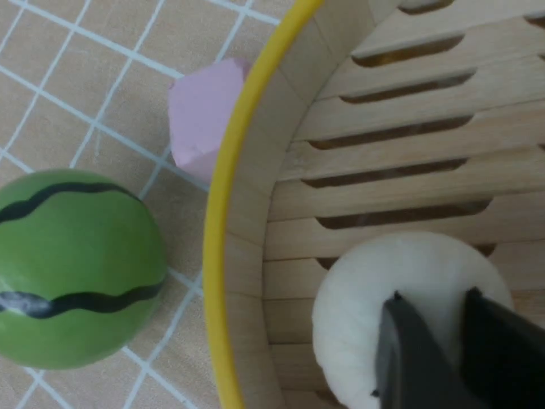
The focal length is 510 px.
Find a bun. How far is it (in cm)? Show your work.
Pixel: (369, 295)
Endpoints: (315, 354), (491, 262)
Size in the image = sqrt((491 - 315)^2 + (354 - 262)^2) = 199 px
True size ≈ 4.7 cm
Depth = focal length * true size / size in the image = 510 * 4.7 / 199 = 12.0 cm
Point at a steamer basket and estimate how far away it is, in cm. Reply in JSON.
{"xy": [425, 171], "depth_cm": 17.2}
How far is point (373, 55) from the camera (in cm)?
18.9
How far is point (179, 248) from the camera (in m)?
0.231
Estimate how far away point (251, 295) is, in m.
0.167
